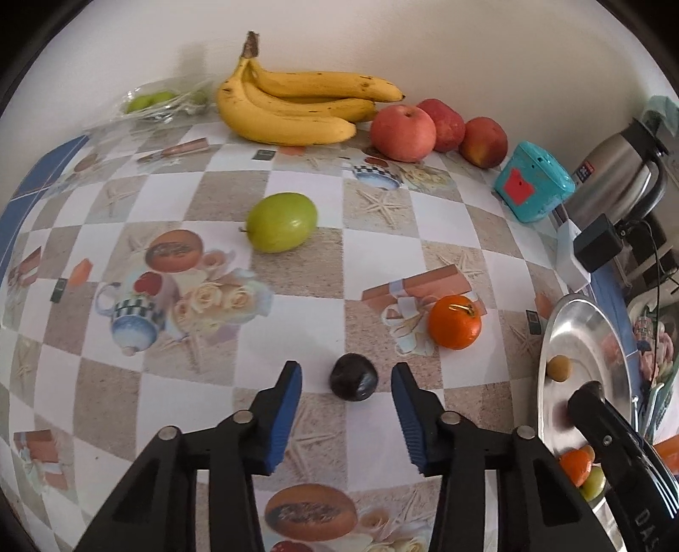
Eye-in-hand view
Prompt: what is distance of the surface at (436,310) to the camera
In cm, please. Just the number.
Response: 16.0

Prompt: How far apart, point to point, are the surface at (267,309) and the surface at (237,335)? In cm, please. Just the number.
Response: 2.6

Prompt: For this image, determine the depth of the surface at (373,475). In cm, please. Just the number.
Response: 12.7

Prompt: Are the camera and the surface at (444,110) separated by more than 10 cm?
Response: yep

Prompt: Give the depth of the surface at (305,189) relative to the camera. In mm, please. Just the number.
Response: 210

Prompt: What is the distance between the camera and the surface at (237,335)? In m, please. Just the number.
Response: 0.150

